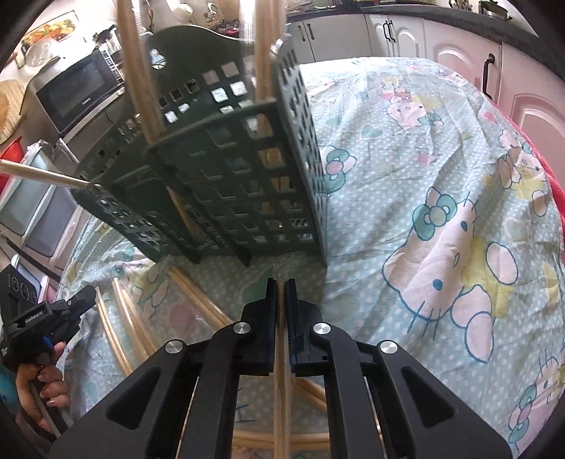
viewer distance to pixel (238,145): 72 mm
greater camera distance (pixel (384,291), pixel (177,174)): Pixel (384,291)
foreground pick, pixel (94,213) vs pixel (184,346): Pixel (184,346)
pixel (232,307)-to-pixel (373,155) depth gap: 35 mm
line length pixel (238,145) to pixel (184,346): 75 mm
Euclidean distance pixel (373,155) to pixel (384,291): 122 mm
